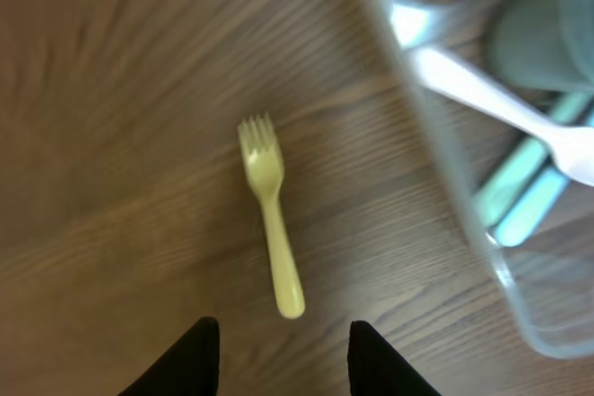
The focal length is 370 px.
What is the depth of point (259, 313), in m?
0.31
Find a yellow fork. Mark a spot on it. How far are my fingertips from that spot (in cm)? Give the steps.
Where the fingertips would meet: at (283, 334), depth ≈ 9.5 cm
Yellow fork: at (258, 146), depth ≈ 26.2 cm
Ahead = object depth − fingertip depth = 26.2 − 9.5 = 16.7 cm
Right of the fingertips ≈ -1.9 cm
Down from the fingertips ≈ -7.5 cm
Straight-line distance = √(ahead² + right² + down²) = √(16.7² + (-1.9)² + (-7.5)²) = 18.4 cm
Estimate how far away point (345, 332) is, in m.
0.30
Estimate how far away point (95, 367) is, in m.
0.34
